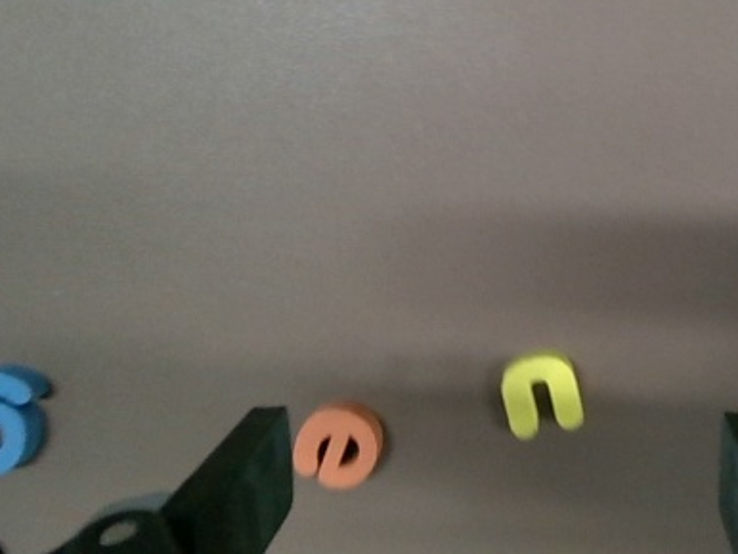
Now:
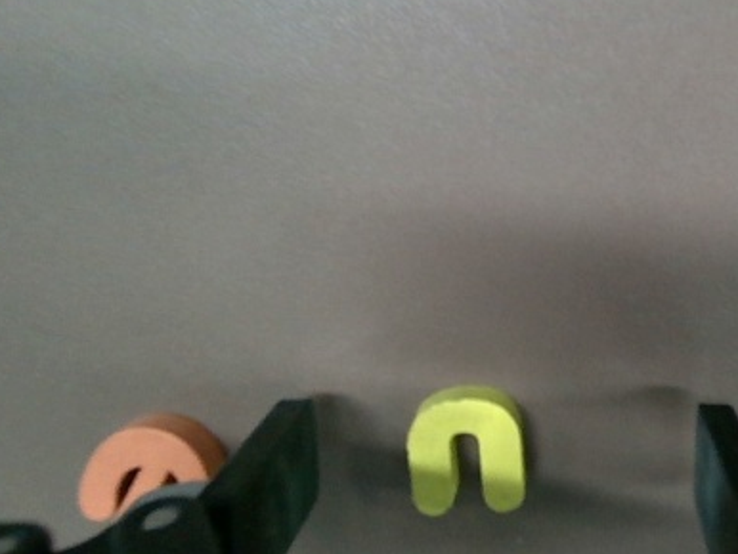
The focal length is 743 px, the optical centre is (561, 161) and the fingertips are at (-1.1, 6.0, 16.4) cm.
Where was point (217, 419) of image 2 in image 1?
[373, 398]
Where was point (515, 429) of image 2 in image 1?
[571, 374]
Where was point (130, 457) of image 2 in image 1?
[323, 430]
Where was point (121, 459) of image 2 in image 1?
[317, 432]
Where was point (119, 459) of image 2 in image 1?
[315, 432]
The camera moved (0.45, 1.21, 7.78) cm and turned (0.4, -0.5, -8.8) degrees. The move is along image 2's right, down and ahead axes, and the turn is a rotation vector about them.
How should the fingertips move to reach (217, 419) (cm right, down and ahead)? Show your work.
Match in image 1: (373, 398)
Lens distortion: small
Corrected for the turn = (373, 398) rotated by (-0.4, 0.5, 8.8) degrees = (345, 372)
Shift in x = 345 - 217 = 128 px
Pixels from centre = 345 - 561 = -216 px
Depth = (focal length * move right - pixels from centre * move ahead) / shift = (743 * 0.45 - (-216) * 7.78) / 128 = (334.35 - (-1680.48)) / 128 = 2014.83 / 128 = 15.7 cm
Right of the camera = (x - centre x) * depth / focal length = (217 - 561) * 15.7 / 743 = -7.3 cm
Down from the camera = (y - centre y) * depth / focal length = (419 - 161) * 15.7 / 743 = 5.5 cm
From the fingertips = (right, down, depth) - fingertips = (-7.3, 5.5, 15.7) - (-1.1, 6.0, 16.4) = (-6.2, -0.5, -0.7) cm
Between the fingers? no
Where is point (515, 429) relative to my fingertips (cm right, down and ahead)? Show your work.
Match in image 1: (571, 374)
Lens distortion: small
Corrected for the turn = (571, 374) rotated by (-0.4, 0.5, 8.8) degrees = (544, 379)
Shift in y = 379 - 429 = -50 px
Pixels from centre = 379 - 161 = 218 px
Depth = (focal length * move down - pixels from centre * move ahead) / shift = (743 * 1.21 - 218 * 7.78) / (-50) = (899.03 - 1696.04) / (-50) = -797.01 / (-50) = 15.9 cm
Right of the camera = (x - centre x) * depth / focal length = (515 - 561) * 15.9 / 743 = -1.0 cm
Down from the camera = (y - centre y) * depth / focal length = (429 - 161) * 15.9 / 743 = 5.7 cm
From the fingertips = (right, down, depth) - fingertips = (-1.0, 5.7, 15.9) - (-1.1, 6.0, 16.4) = (0.1, -0.3, -0.5) cm
Between the fingers? yes
